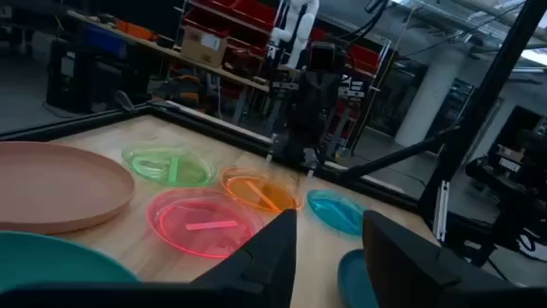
I'm trying to figure out which is closer to the gripper's fingertips, the tan plate @ (66, 188) or the teal plate @ (41, 259). Which is it?
(A) the teal plate
(B) the tan plate
A
Moving the blue plate @ (356, 284) toward the tan plate @ (66, 188): is that a move to the left or to the right in this view?
(A) right
(B) left
B
Moving the teal plate @ (41, 259) so it sits at the blue plate @ (356, 284): farther from the camera, or closer to the camera?
(A) farther
(B) closer
A
Which direction in the image, down or up, should the tan plate @ (66, 188) be moved toward the blue plate @ (356, 284)?
(A) up
(B) down
B
